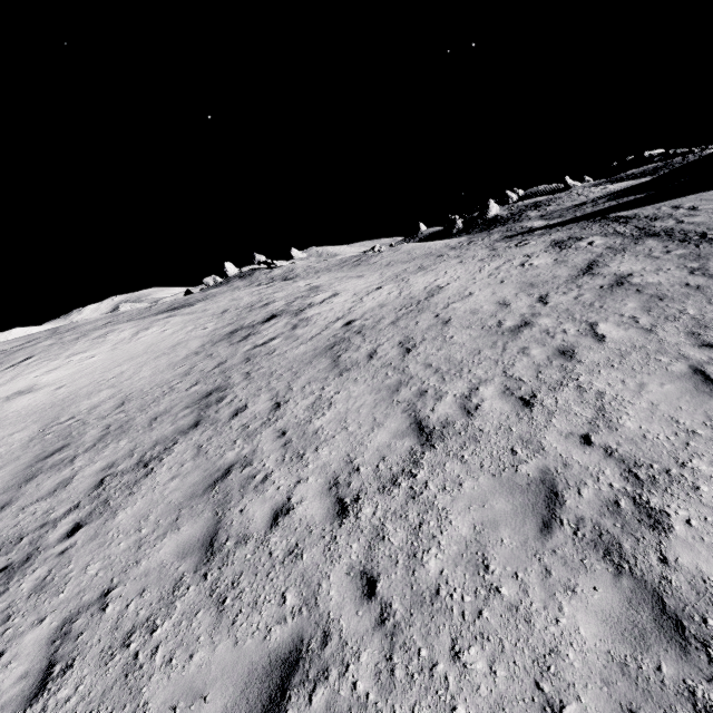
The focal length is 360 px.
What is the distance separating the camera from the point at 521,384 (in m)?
7.63

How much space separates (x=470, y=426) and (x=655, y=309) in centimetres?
670

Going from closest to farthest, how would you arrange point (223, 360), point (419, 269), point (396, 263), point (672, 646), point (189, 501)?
point (672, 646), point (189, 501), point (223, 360), point (419, 269), point (396, 263)

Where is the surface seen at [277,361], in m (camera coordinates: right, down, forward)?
(-2.67, 0.17, 12.11)

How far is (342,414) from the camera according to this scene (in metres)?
8.18

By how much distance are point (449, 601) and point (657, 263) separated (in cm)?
1388

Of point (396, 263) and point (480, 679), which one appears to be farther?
point (396, 263)

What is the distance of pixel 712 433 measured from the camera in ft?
17.6

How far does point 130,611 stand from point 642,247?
19.3 metres

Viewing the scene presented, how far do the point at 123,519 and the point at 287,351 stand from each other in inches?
284

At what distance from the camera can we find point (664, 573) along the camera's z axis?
12.7ft

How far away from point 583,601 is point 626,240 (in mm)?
17635

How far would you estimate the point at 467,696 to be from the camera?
131 inches

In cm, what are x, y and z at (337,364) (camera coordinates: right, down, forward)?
(-59, 25, 1080)

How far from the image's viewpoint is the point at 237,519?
5.98m

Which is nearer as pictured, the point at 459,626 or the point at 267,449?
the point at 459,626

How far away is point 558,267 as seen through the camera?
14.6m

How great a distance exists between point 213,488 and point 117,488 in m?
2.42

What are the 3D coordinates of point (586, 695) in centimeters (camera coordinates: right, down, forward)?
(204, 301, 316)

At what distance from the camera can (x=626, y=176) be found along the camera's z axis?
63.0 m

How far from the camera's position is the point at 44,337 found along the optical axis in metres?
31.3

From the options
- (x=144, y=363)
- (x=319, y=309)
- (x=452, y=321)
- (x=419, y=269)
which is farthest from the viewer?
(x=419, y=269)
